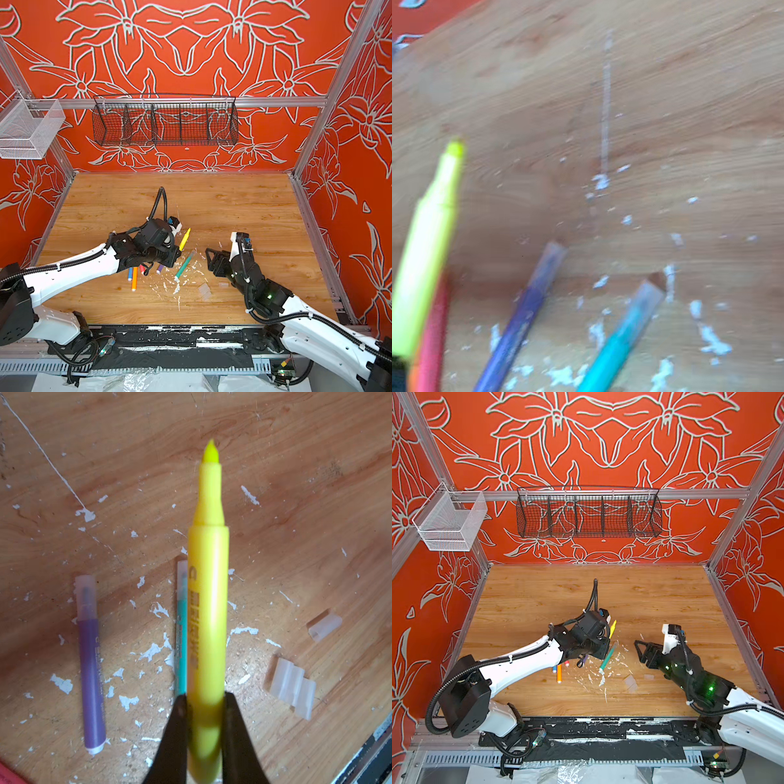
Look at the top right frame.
pixel (765, 150) distance from lens: 260 millimetres.
camera proximity the green pen located at (596, 386) vs the purple pen located at (512, 338): The green pen.
pixel (553, 77) distance from lens: 447 millimetres.
